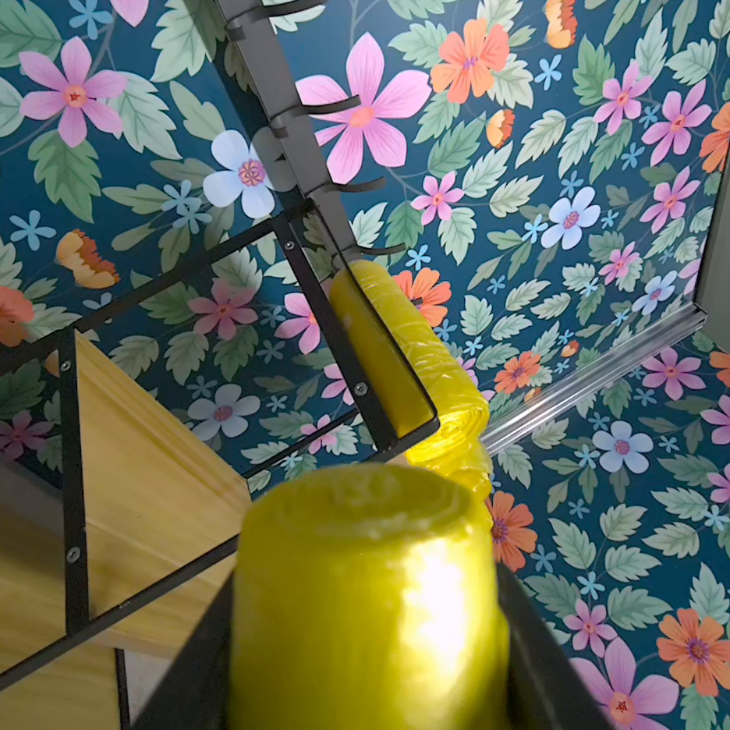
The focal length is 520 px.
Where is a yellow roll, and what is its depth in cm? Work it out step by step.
Position in the image: (369, 628)
Endpoints: (233, 610), (499, 610)
Span in the image = 499 - 233 = 266 px
Physical span ≈ 3.7 cm
Depth = focal length · physical span / span in the image = 520 · 3.7 / 266 = 7.2 cm
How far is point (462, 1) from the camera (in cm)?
46.6
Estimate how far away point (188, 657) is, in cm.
7.2
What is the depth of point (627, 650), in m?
0.70
